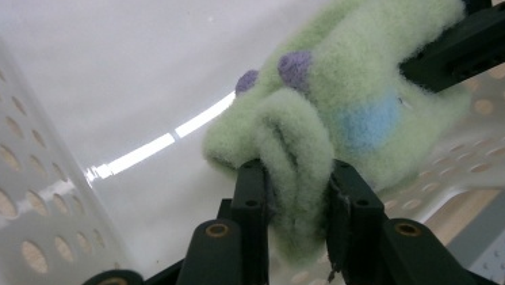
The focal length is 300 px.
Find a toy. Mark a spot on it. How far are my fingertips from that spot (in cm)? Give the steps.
Where the fingertips would meet: pixel (295, 181), depth ≈ 11.4 cm
Toy: pixel (343, 86), depth ≈ 8.9 cm
Ahead = object depth - fingertip depth = 8.9 - 11.4 = -2.5 cm
Right of the fingertips ≈ 1.2 cm
Down from the fingertips ≈ -3.0 cm
Straight-line distance = √(ahead² + right² + down²) = √((-2.5)² + 1.2² + (-3.0)²) = 4.1 cm
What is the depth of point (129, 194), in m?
0.14
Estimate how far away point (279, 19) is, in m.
0.18
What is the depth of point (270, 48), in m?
0.17
